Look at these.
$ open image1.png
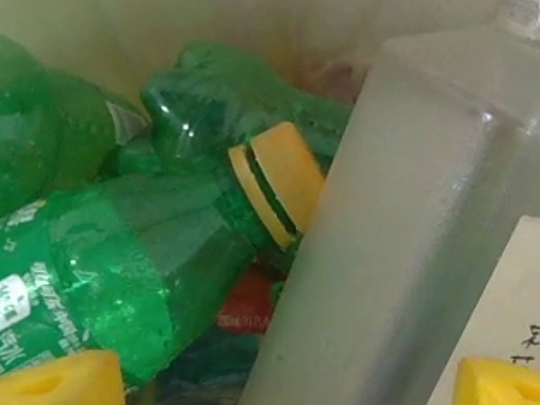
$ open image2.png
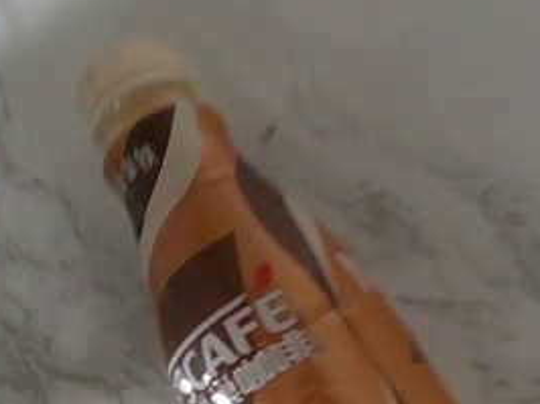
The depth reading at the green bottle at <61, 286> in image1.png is 16 cm.
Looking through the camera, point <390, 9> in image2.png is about 25 cm away.
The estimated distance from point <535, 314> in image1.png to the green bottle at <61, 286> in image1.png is 10 cm.
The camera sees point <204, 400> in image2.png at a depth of 18 cm.
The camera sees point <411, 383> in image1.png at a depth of 13 cm.
